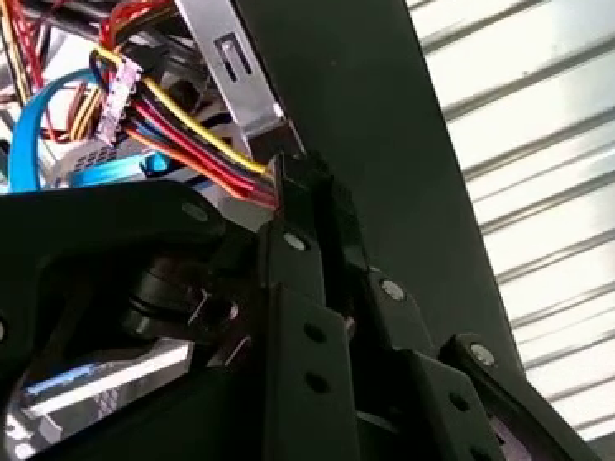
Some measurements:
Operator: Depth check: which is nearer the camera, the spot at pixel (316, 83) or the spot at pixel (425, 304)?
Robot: the spot at pixel (316, 83)
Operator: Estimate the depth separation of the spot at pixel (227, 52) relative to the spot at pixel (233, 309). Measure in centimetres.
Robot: 4.6 centimeters
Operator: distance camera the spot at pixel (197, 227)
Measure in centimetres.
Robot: 10.9 centimeters
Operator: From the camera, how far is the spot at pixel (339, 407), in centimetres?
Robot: 8.2 centimeters
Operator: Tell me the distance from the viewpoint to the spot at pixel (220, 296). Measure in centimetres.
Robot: 11.2 centimeters
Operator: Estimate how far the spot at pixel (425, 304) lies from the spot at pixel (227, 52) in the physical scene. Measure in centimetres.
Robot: 9.4 centimeters
